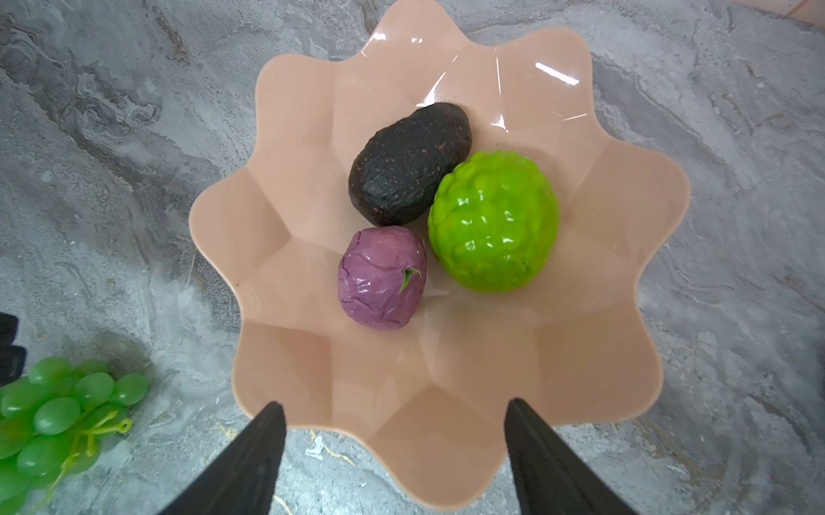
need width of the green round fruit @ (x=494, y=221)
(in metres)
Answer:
0.065 metres
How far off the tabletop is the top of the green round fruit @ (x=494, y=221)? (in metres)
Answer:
0.079 metres
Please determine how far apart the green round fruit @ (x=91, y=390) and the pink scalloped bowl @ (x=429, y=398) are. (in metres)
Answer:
0.211 metres
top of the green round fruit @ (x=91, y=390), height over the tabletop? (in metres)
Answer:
0.031 metres
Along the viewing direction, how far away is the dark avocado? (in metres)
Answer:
0.167 metres
